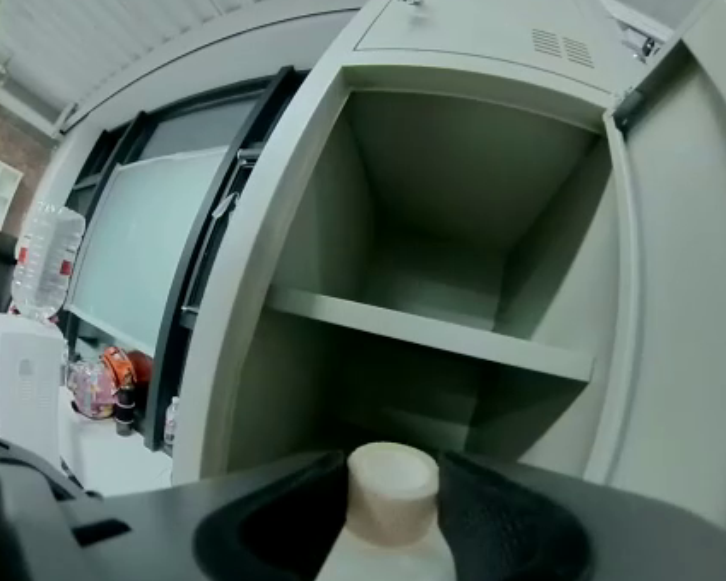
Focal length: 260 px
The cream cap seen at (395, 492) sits 7.9 centimeters from the camera.
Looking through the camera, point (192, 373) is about 15.7 centimeters away.
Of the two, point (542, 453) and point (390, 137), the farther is point (390, 137).
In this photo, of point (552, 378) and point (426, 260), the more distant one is point (426, 260).
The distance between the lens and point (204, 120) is 157.9 centimeters.
